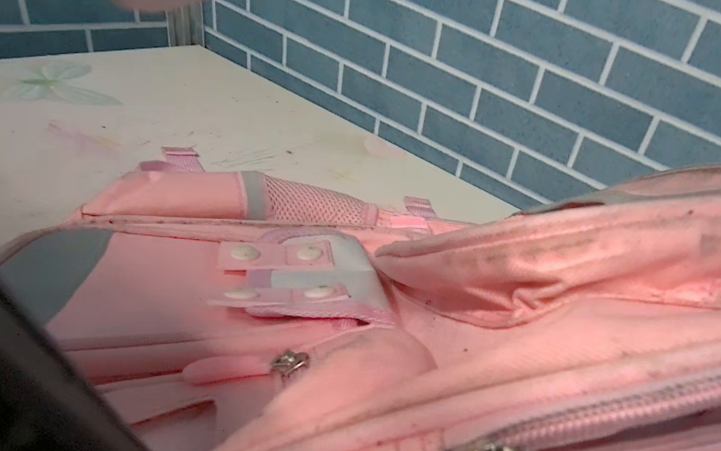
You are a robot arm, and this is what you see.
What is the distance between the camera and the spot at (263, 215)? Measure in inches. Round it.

12 in

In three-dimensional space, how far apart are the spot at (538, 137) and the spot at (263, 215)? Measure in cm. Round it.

35 cm

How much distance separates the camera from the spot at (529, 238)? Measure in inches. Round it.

5 in

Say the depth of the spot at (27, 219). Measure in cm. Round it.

39 cm

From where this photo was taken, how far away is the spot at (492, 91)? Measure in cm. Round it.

56 cm

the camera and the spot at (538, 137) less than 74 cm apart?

Yes

